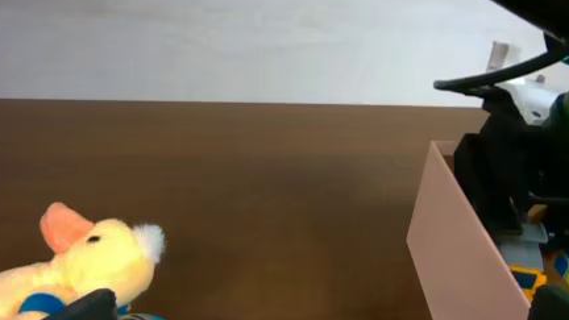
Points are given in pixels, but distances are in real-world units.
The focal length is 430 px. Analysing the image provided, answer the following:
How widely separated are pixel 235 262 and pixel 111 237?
0.121 m

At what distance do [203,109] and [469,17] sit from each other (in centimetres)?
40.1

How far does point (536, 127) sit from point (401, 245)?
167mm

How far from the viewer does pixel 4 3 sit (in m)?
0.547

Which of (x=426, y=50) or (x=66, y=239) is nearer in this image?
(x=66, y=239)

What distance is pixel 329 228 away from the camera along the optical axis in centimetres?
39.2

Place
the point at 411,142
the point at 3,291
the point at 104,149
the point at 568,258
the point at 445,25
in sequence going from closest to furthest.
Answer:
the point at 3,291 < the point at 568,258 < the point at 104,149 < the point at 411,142 < the point at 445,25

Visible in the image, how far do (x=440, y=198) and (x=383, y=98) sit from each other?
372 mm

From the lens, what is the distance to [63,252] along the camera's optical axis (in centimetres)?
25.4

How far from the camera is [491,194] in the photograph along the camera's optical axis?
24.4 centimetres

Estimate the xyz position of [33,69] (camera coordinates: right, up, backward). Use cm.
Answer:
(-32.3, 11.8, -58.7)

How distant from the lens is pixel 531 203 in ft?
0.712

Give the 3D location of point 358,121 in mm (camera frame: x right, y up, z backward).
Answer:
(105, 54, -594)

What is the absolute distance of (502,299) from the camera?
0.692ft

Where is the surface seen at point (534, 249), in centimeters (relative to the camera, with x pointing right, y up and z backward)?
(15.1, -5.5, -24.4)

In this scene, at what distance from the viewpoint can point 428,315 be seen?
309 millimetres

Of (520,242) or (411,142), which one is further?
(411,142)

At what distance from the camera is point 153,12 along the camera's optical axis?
0.562 m

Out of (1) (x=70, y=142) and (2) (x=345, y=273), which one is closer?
(2) (x=345, y=273)

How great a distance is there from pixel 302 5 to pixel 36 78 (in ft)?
1.187

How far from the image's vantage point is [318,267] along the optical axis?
34.9cm

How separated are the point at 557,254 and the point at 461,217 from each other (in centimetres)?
15.7

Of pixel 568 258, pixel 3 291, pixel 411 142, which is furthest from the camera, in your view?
pixel 411 142
